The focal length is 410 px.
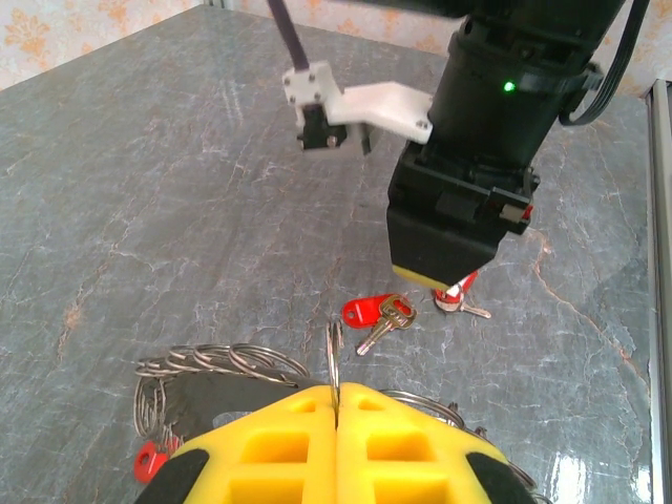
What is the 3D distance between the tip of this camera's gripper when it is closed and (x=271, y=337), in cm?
18.8

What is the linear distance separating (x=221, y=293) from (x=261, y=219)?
0.080 meters

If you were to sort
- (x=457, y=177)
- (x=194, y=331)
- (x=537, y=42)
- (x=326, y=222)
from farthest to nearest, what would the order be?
(x=326, y=222), (x=194, y=331), (x=457, y=177), (x=537, y=42)

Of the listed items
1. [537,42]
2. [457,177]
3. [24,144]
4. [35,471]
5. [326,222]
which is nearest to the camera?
[537,42]

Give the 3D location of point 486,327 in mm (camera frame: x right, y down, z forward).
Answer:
(107, 51, 284)

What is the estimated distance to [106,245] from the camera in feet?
1.076

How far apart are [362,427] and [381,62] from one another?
583mm

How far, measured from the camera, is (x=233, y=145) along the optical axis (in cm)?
42.5

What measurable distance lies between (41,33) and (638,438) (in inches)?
29.26

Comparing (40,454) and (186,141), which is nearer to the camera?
(40,454)

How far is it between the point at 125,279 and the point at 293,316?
0.427 feet

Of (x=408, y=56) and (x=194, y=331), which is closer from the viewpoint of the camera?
(x=194, y=331)

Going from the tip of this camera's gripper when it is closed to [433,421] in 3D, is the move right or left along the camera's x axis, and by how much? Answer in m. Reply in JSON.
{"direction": "right", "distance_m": 0.017}

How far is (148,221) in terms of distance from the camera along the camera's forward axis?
0.348 m

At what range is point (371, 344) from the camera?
27.2 centimetres

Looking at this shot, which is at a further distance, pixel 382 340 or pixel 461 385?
pixel 382 340

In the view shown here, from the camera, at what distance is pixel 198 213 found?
0.355 metres

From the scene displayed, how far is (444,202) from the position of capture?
0.187 metres

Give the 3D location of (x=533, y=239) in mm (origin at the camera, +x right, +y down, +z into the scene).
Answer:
(169, -11, 342)

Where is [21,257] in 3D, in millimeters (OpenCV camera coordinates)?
(-240, 4, 317)

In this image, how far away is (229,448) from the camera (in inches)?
2.55

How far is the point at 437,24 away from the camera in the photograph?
0.629 meters

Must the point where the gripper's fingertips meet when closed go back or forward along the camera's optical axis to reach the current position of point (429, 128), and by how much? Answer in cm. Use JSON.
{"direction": "forward", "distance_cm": 10.3}

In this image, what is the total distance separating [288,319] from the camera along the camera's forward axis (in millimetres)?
285

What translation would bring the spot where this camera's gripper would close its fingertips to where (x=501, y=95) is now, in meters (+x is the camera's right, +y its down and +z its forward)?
(0.070, -0.101, 0.078)
